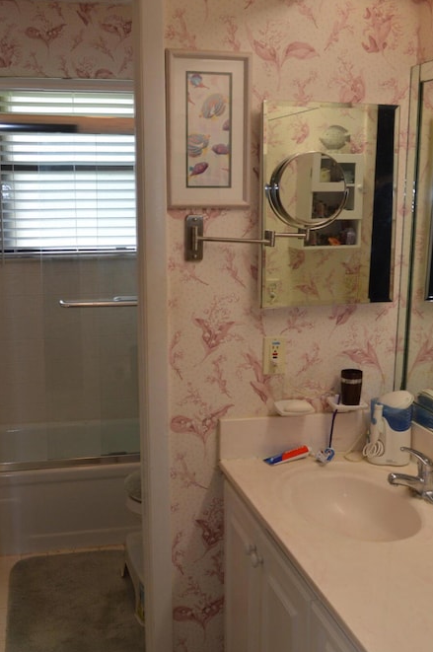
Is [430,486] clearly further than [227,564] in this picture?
No

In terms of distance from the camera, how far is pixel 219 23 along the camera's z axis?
2.09m

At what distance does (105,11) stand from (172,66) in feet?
4.43

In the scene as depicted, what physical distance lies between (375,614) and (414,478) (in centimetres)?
62

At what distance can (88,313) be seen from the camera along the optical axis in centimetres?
371

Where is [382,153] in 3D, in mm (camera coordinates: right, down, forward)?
(482, -501, 2226)

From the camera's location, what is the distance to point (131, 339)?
3673mm

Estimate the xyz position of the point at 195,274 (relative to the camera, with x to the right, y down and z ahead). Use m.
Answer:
(-0.06, -0.15, 2.18)

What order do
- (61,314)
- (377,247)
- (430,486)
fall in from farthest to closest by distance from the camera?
(61,314) → (377,247) → (430,486)

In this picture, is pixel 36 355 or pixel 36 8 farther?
pixel 36 355

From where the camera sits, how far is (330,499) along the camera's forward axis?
82.4 inches

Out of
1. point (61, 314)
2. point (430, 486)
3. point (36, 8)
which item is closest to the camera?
point (430, 486)

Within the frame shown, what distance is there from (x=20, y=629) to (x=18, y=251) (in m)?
1.82

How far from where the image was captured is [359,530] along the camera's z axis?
2008mm

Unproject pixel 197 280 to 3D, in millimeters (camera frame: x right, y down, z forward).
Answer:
(-54, -129, 2179)

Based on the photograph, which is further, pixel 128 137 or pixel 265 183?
pixel 128 137

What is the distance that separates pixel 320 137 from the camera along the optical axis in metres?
2.16

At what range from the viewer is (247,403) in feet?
7.46

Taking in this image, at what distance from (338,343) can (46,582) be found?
164 centimetres

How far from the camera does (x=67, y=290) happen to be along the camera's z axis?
12.2 feet

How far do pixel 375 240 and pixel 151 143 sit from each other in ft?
2.34

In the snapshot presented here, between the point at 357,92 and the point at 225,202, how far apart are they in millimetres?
502

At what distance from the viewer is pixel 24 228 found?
3.74 m
